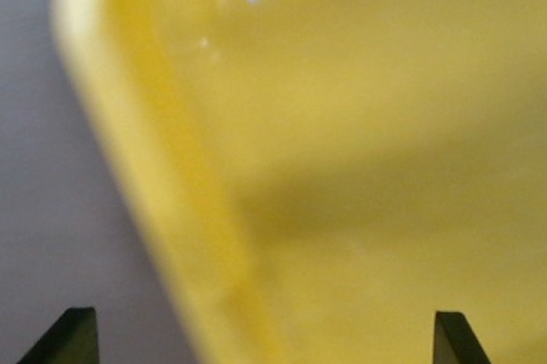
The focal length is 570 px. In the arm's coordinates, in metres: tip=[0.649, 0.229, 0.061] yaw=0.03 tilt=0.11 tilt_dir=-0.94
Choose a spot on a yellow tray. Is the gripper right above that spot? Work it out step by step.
Yellow tray: at (173, 233)
Going straight down, the gripper lands at: (270, 233)
Error right in the image ≈ -0.033 m
Error up in the image ≈ 0.013 m
Image right, in the arm's axes = (cos(yaw), sin(yaw)) = (cos(0.03), sin(0.03)) = (1.000, 0.030)
Image up, in the arm's axes = (-sin(yaw), cos(yaw)) = (-0.030, 1.000)
Move = error right · image right + error up · image up = -0.033 · (1.000, 0.030) + 0.013 · (-0.030, 1.000) = (-0.033, 0.012) m
New position = tip + move = (0.649, 0.229) + (-0.033, 0.012) = (0.616, 0.241) m
Length of the move = √((-0.033)² + 0.012²) = 0.035 m
Lined up (within 0.02 m)? 0.035 ≥ 0.02, so no
